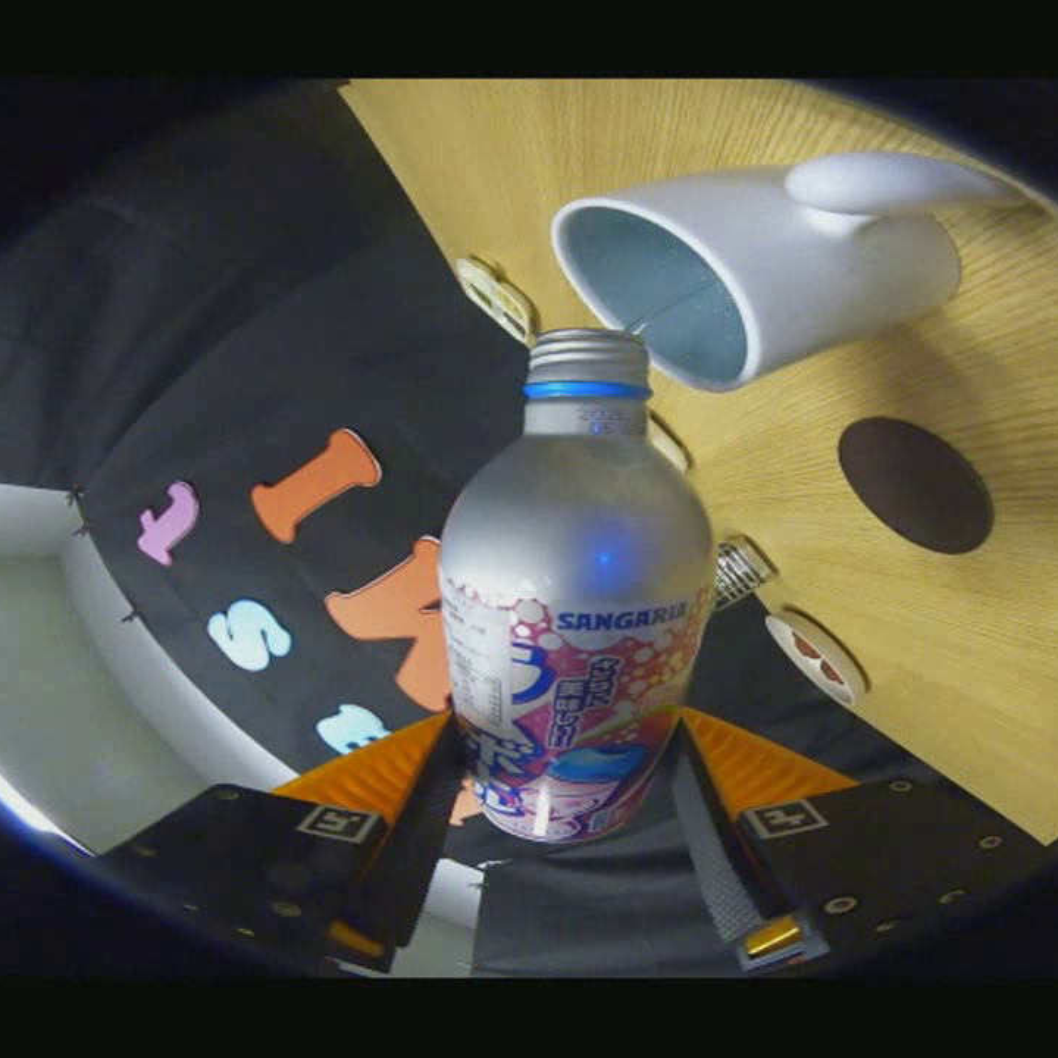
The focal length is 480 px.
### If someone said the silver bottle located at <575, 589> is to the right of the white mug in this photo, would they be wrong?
yes

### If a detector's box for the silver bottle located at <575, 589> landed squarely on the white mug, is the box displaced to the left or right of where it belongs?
right

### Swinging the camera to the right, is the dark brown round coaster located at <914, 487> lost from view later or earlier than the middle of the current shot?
later

